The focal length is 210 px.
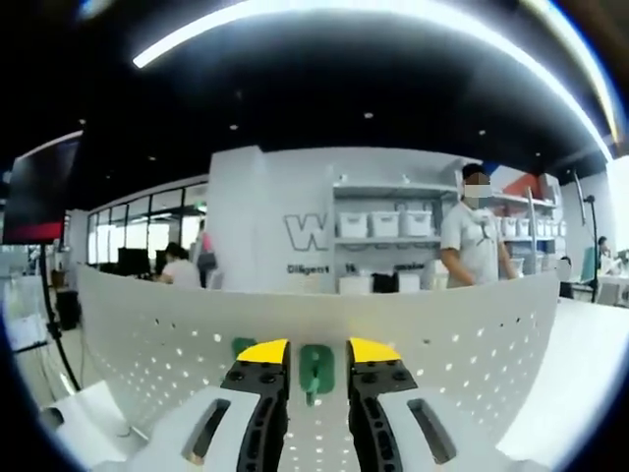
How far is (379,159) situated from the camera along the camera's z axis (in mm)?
2596

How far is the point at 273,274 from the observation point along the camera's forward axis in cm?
268.5

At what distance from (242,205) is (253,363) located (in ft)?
8.868

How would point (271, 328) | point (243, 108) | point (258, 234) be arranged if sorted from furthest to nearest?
1. point (258, 234)
2. point (243, 108)
3. point (271, 328)

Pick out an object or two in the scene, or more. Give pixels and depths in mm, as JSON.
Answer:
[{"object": "pegboard", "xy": [472, 334], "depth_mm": 118}, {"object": "person", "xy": [475, 241], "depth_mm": 1036}, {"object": "green hook", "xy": [316, 371], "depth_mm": 129}]

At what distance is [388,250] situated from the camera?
2.470 metres

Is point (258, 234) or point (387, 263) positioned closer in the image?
point (387, 263)

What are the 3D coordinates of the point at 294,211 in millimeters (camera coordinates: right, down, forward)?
(-311, -410, 2694)

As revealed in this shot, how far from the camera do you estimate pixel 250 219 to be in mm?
2530

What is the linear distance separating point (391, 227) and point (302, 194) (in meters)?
1.277

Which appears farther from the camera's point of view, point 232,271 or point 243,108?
point 232,271

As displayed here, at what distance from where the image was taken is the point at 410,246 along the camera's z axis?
8.013ft

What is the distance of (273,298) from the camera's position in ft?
0.440

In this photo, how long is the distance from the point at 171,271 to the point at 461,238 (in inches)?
97.75

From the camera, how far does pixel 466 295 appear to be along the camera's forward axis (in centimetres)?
12.0

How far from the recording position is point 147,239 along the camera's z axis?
10.951 ft

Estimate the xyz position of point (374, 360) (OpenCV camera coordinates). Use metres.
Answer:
(0.025, 0.052, 0.080)

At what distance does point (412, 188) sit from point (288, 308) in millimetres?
2335
